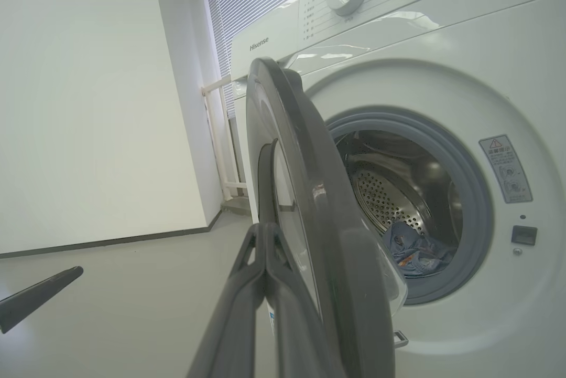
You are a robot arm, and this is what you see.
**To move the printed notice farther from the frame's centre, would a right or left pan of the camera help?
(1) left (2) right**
1

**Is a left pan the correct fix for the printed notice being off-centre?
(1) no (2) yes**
1

